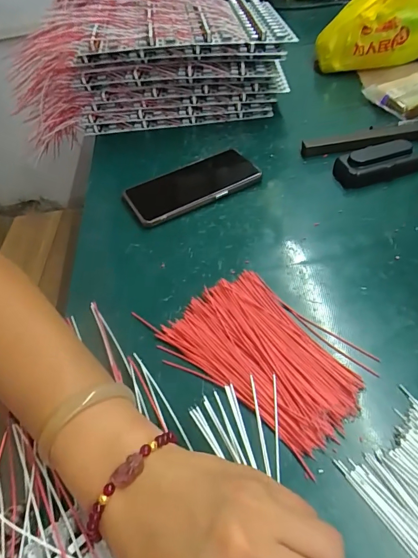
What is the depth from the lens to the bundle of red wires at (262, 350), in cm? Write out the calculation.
Edges: (132, 312), (311, 455)
Real span across the line of sight ~ 19.0 cm
Span in the image = sqrt((311 - 132)**2 + (455 - 312)**2) = 229 px
Focal length ~ 380 px
Distance = focal length * real span / span in the image = 380 * 19.0 / 229 = 31.5 cm
